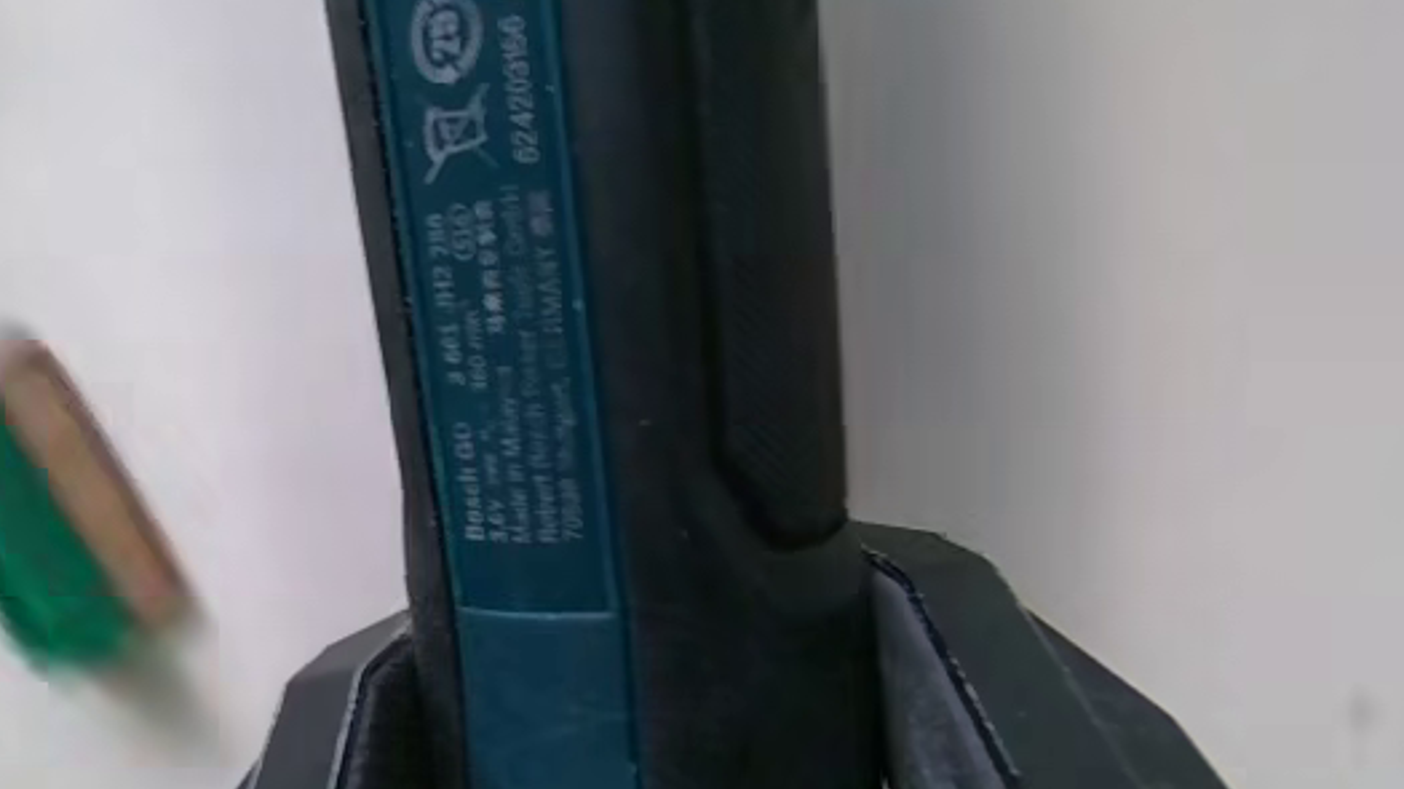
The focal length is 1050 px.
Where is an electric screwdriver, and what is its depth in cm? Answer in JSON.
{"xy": [581, 92], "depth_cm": 6.4}
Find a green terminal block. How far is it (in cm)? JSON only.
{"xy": [30, 560], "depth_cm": 17.4}
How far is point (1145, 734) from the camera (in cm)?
6.4
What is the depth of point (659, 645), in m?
0.070
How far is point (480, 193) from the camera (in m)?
0.066
